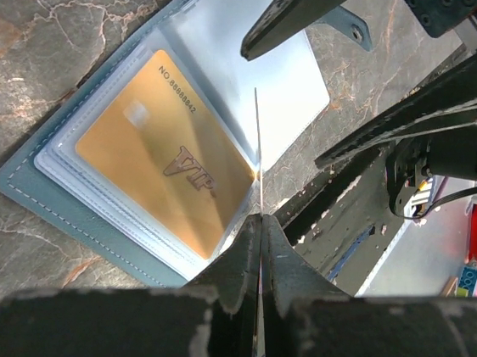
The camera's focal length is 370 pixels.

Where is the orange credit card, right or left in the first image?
left
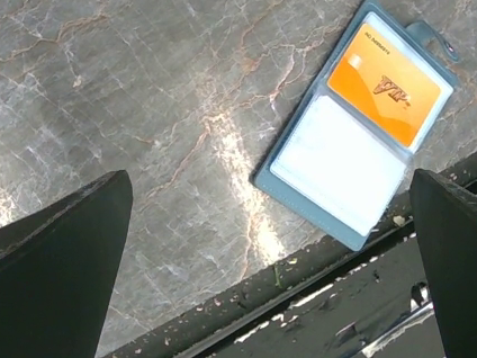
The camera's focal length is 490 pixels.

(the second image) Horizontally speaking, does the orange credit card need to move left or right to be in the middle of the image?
left
